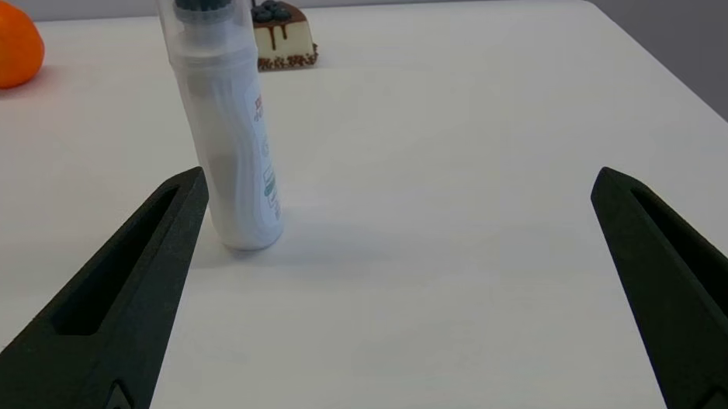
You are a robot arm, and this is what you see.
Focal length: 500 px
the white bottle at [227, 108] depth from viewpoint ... 24.4 cm
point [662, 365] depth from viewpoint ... 9.7 cm
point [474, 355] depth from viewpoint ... 25.0 cm
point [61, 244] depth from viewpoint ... 31.7 cm
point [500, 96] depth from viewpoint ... 43.5 cm
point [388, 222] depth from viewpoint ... 32.3 cm
